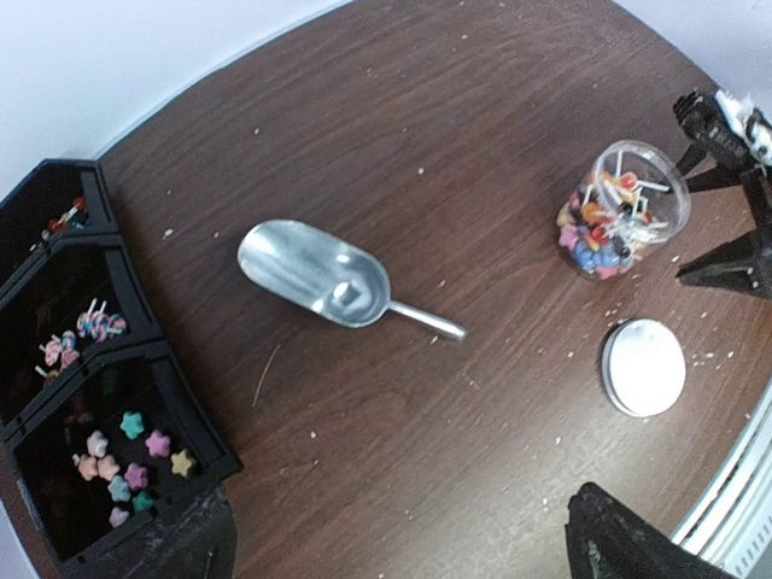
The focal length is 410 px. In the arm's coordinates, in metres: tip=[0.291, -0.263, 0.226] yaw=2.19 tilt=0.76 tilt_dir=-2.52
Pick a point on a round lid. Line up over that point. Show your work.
Round lid: pixel (644, 364)
Where the gripper would land: (400, 462)
Gap right in the picture ≈ 0.210 m
Gap up in the picture ≈ 0.068 m
Picture right, in the arm's axes = (cos(yaw), sin(yaw)) = (cos(2.19), sin(2.19)) = (-0.580, 0.814)
Picture up, in the arm's axes = (-sin(yaw), cos(yaw)) = (-0.814, -0.580)
Move = gap right × picture right + gap up × picture up = 0.210 × (-0.580, 0.814) + 0.068 × (-0.814, -0.580) = (-0.177, 0.131) m
Target = tip + move = (0.291, -0.263) + (-0.177, 0.131) = (0.114, -0.132) m
Distance to move = √((-0.177)² + 0.131²) = 0.220 m
Lined up before moving (within 0.02 m)? 0.220 ≥ 0.02, so no
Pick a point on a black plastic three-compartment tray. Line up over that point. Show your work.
Black plastic three-compartment tray: pixel (52, 280)
Where the gripper would land: (400, 462)
Gap right in the picture ≈ -0.318 m
Gap up in the picture ≈ 0.128 m
Picture right, in the arm's axes = (cos(yaw), sin(yaw)) = (cos(2.19), sin(2.19)) = (-0.580, 0.814)
Picture up, in the arm's axes = (-sin(yaw), cos(yaw)) = (-0.814, -0.580)
Move = gap right × picture right + gap up × picture up = -0.318 × (-0.580, 0.814) + 0.128 × (-0.814, -0.580) = (0.080, -0.333) m
Target = tip + move = (0.291, -0.263) + (0.080, -0.333) = (0.371, -0.596) m
Distance to move = √(0.080² + (-0.333)²) = 0.342 m
Lined up before moving (within 0.02 m)? 0.342 ≥ 0.02, so no
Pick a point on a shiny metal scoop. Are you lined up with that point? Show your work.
Shiny metal scoop: pixel (291, 258)
Where the gripper would land: (400, 462)
Gap right in the picture ≈ -0.079 m
Gap up in the picture ≈ 0.142 m
Picture right, in the arm's axes = (cos(yaw), sin(yaw)) = (cos(2.19), sin(2.19)) = (-0.580, 0.814)
Picture up, in the arm's axes = (-sin(yaw), cos(yaw)) = (-0.814, -0.580)
Move = gap right × picture right + gap up × picture up = -0.079 × (-0.580, 0.814) + 0.142 × (-0.814, -0.580) = (-0.070, -0.147) m
Target = tip + move = (0.291, -0.263) + (-0.070, -0.147) = (0.221, -0.410) m
Distance to move = √((-0.070)² + (-0.147)²) = 0.163 m
Lined up (within 0.02 m)? 0.163 ≥ 0.02, so no
